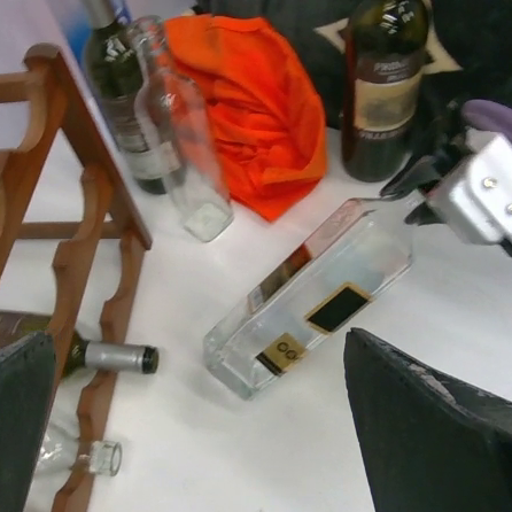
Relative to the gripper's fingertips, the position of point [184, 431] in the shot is lower.
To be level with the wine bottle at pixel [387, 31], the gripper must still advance 36.4 cm.
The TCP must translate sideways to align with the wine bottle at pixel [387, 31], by 16.7 cm right.
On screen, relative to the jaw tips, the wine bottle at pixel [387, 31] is higher.
